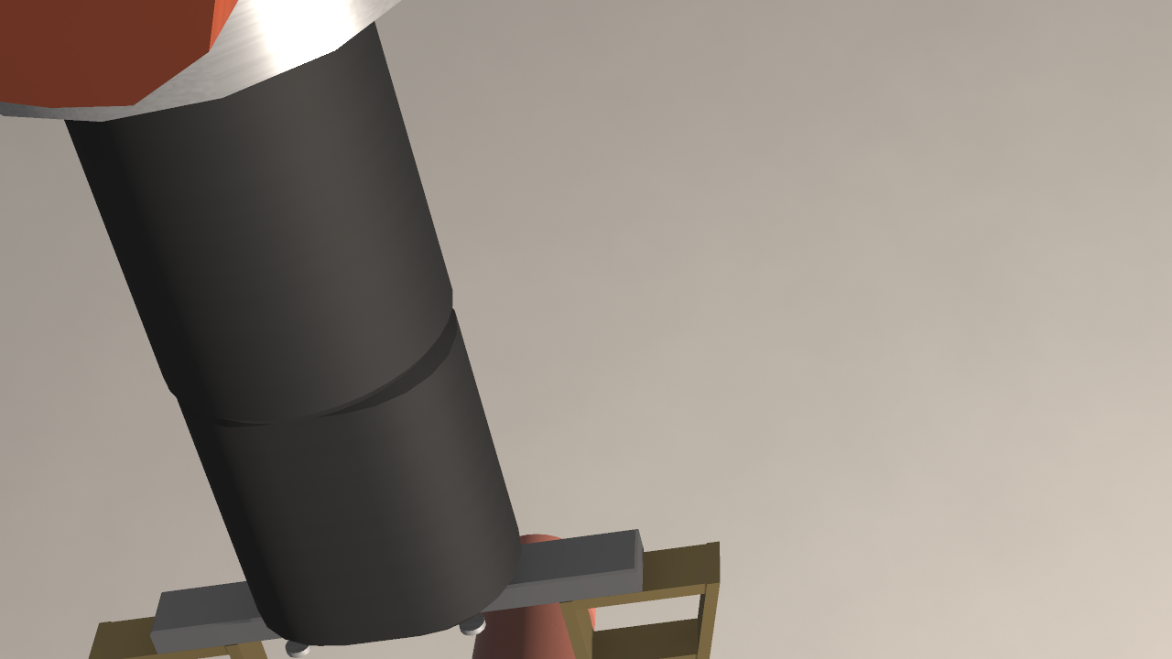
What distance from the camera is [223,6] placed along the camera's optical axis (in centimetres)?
32.7

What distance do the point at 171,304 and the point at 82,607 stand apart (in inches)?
23.61

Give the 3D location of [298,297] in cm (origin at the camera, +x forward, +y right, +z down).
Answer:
(39.3, -4.7, -0.5)

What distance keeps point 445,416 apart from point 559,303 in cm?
62.5

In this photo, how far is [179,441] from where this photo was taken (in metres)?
1.010

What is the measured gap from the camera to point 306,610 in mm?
442

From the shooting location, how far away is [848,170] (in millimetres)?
1086

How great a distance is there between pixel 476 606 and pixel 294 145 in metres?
0.107

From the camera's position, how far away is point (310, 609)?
1.448 ft

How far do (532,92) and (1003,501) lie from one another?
0.292m

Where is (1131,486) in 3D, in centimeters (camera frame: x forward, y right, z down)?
(100.1, 22.9, 6.6)

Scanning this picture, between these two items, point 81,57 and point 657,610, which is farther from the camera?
point 657,610

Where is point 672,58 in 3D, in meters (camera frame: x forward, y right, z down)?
(1.120, 0.041, -0.128)

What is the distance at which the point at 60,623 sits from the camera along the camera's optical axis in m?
0.966

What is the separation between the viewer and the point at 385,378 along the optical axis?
408 millimetres

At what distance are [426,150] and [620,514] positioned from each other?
0.677 feet

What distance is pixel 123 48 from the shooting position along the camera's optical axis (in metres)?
0.338

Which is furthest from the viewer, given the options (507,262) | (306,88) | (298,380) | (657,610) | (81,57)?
(507,262)

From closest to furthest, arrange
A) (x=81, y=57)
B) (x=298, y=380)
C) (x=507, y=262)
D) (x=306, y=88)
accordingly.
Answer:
(x=81, y=57) → (x=306, y=88) → (x=298, y=380) → (x=507, y=262)

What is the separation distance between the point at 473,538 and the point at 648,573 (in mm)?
39

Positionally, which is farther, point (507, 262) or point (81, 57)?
point (507, 262)

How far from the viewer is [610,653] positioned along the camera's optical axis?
1.538 ft
